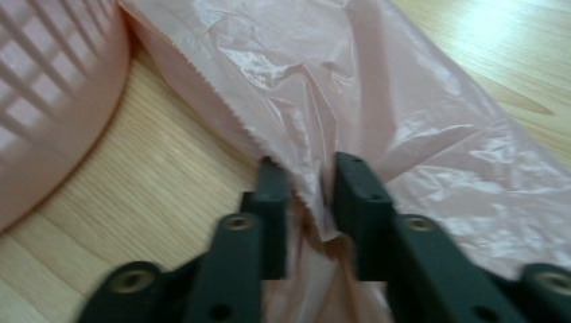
Input: In this picture, how far from the camera is pixel (381, 86), in inches?
Output: 4.9
Input: is the camera less than 2 inches away from pixel (19, 198)
Answer yes or no.
Output: No
Input: How long would a straight line from the thin pink plastic bag at (377, 101) to the wooden table at (154, 195) be, in inches?
Output: 3.8
Input: how far pixel (100, 152) from pixel (19, 198)
Use inches.
Output: 1.2
Input: Estimate the real-world distance between pixel (69, 139) and pixel (319, 225). Use inches.
Output: 3.9
Input: Need depth of the wooden table at (154, 195) from the camera. Use inches.
Output: 4.4
